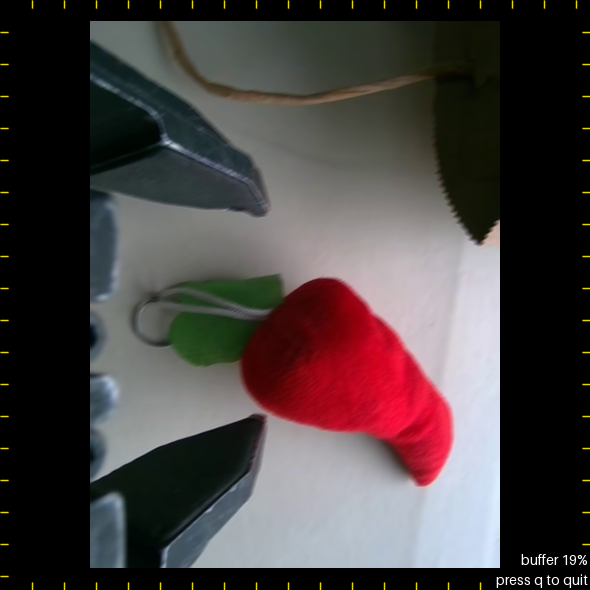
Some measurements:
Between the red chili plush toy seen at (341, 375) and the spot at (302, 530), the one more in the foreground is the red chili plush toy seen at (341, 375).
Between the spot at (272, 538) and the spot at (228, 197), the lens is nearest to the spot at (228, 197).
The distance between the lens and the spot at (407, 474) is 16.6 cm.
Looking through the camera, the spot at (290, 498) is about 14.4 cm away.
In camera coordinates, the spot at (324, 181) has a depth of 14.6 cm.
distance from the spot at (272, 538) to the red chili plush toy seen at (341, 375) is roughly 9.1 cm
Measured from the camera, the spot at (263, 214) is 9.9 cm away.
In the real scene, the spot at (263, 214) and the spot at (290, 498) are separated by 12.1 cm, point to point.
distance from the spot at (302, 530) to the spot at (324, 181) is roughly 15.3 cm
